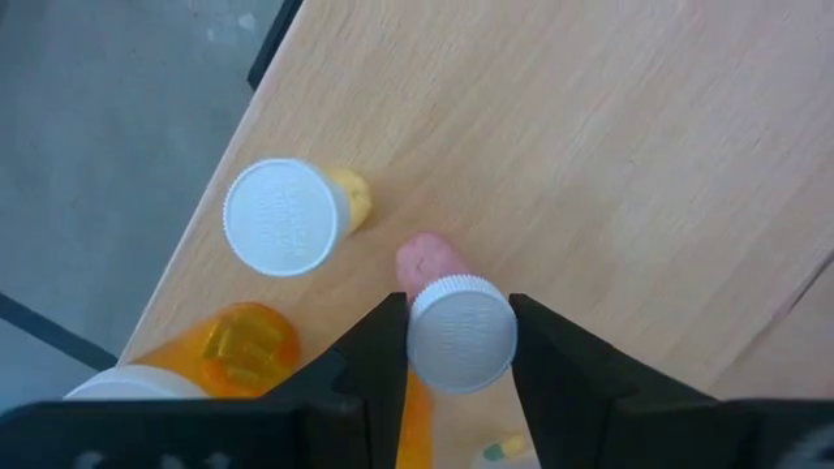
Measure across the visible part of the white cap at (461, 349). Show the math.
Real size ≈ 2.6 cm
Endpoints: (461, 275), (461, 392)
Apparent size = 392 − 275 = 117 px
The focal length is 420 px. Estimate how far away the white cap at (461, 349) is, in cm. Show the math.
Distance = focal length × real size ÷ apparent size = 420 × 2.6 ÷ 117 = 9.3 cm
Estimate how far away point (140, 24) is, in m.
1.078
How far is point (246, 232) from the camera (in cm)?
9.2
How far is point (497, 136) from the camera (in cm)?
14.6
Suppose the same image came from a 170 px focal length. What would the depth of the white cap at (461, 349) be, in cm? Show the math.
Distance = focal length × real size ÷ apparent size = 170 × 2.6 ÷ 117 = 3.8 cm
